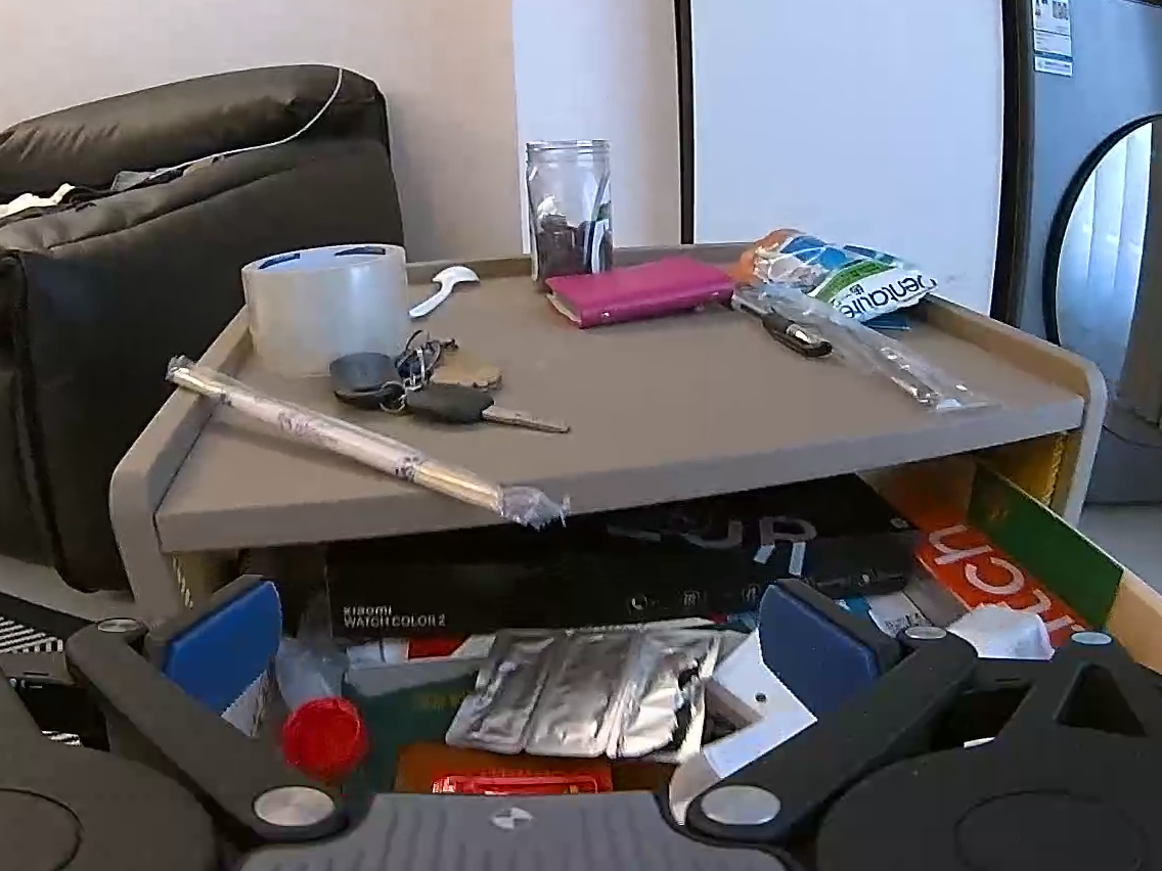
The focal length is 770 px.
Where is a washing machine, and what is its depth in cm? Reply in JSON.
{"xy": [1151, 200], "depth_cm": 79.5}
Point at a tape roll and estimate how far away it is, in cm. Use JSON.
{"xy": [315, 307], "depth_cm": 38.6}
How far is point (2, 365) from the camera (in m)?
0.779
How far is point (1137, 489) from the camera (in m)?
0.941
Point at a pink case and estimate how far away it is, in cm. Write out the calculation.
Location: (657, 287)
Endpoints: (554, 305), (728, 276)
Size in pixels = sqrt((728 - 554)^2 + (305 - 276)^2) = 176 px
Real size: about 11.3 cm
Depth = focal length * real size / size in pixels = 770 * 11.3 / 176 = 49.4 cm
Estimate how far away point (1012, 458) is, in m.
0.357
